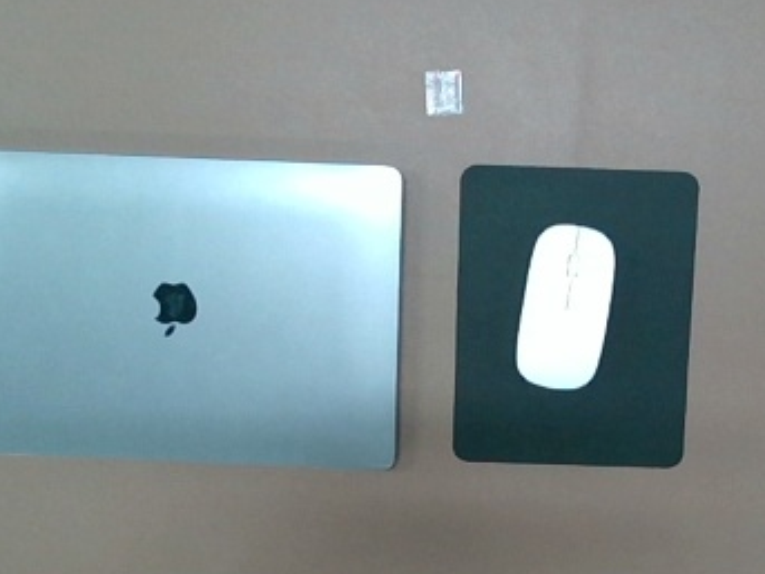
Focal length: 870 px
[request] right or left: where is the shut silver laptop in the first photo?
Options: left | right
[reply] left
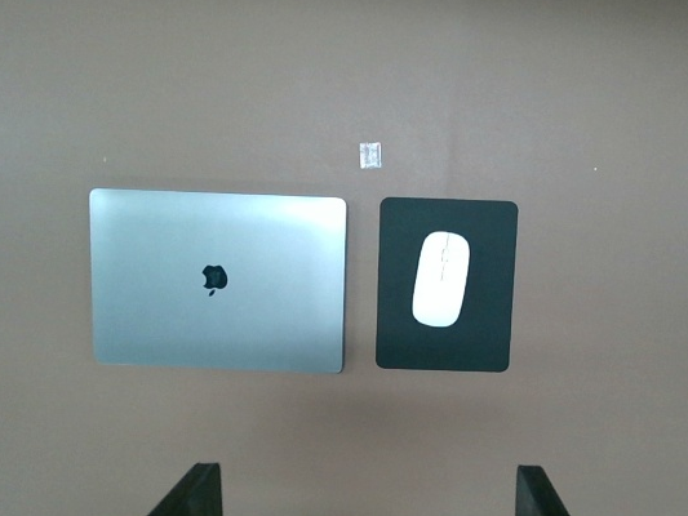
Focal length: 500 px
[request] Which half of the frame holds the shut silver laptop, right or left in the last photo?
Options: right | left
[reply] left
